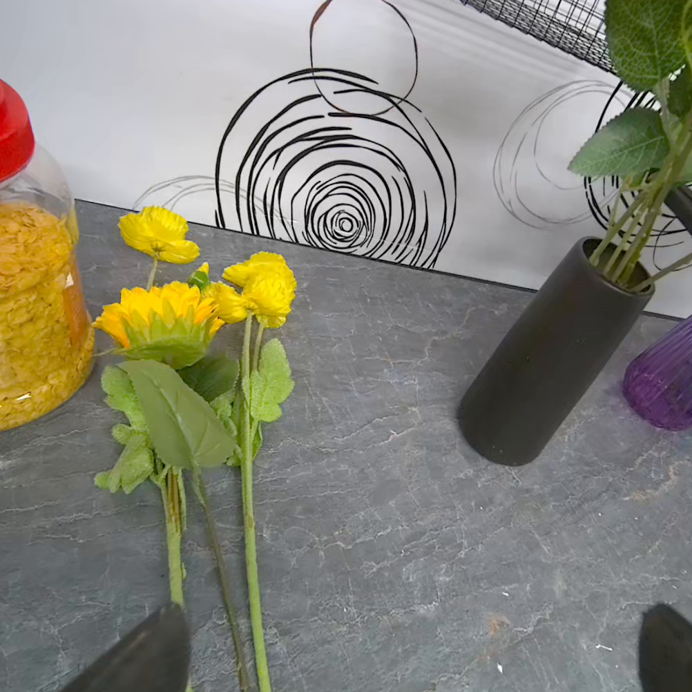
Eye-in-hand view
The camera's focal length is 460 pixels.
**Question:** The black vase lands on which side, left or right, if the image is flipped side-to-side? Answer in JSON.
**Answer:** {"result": "left"}

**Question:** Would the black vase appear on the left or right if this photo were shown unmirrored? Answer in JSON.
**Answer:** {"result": "right"}

